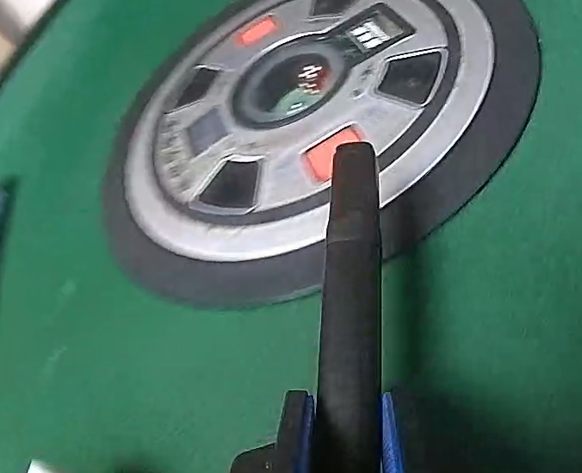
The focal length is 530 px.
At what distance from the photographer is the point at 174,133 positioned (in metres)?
0.263

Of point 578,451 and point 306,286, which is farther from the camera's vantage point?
point 306,286

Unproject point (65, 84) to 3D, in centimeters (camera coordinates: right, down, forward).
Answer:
(-17.9, -12.1, 38.1)

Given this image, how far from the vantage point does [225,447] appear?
16.0 cm

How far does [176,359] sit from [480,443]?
11.2cm

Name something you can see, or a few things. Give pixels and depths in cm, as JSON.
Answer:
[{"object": "long black bar", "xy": [347, 329], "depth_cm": 11.9}]

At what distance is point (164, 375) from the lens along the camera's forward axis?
18.7 centimetres

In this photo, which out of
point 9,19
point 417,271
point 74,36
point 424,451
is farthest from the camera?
point 9,19

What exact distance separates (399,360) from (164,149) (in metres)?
0.166

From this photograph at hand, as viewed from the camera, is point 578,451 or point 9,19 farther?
point 9,19

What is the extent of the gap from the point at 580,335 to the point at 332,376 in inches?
2.84

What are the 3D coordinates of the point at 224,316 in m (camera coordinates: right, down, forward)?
(-0.024, 0.029, 0.188)

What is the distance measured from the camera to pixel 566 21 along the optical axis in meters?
0.189

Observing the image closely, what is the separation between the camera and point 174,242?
0.219 meters

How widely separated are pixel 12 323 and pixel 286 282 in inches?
6.50

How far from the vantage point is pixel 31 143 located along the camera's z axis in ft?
1.164

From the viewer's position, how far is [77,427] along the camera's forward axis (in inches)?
7.62

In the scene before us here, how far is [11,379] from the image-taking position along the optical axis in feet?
0.752
